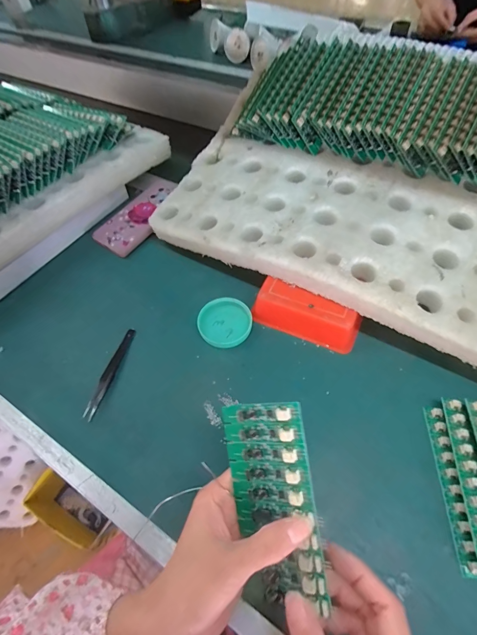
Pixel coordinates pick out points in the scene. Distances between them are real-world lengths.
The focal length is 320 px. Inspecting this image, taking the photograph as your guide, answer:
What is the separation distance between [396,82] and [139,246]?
0.40 metres

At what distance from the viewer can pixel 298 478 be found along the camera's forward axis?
0.22m

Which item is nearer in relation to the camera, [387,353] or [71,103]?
[387,353]

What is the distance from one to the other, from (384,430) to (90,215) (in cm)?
49.0

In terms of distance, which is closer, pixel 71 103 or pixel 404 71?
pixel 404 71

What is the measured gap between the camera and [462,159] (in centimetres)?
37.2

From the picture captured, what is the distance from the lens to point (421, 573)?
26.4 cm

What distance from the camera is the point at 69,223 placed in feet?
1.51

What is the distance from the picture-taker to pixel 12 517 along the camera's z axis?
86.8cm

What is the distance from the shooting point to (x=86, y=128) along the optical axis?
468mm

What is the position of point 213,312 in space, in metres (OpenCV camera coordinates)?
(-0.032, -0.006, 0.407)

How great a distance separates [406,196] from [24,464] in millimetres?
1068

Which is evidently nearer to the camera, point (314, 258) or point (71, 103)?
point (314, 258)

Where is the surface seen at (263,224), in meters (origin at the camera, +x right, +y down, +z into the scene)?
(0.032, -0.116, 0.405)

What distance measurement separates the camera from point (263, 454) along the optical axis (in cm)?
23.3

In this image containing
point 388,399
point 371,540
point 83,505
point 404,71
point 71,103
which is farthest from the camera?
point 83,505

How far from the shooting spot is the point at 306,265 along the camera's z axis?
0.36m

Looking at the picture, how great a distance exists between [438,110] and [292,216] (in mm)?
209

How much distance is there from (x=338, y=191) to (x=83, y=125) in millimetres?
377

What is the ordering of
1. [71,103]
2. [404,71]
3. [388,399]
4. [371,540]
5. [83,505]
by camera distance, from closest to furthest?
[371,540] < [388,399] < [404,71] < [71,103] < [83,505]

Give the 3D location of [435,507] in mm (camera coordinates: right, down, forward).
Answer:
(175, 169, 287)

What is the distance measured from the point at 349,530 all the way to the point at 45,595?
24.0 centimetres

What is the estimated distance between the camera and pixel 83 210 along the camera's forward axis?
0.47 m
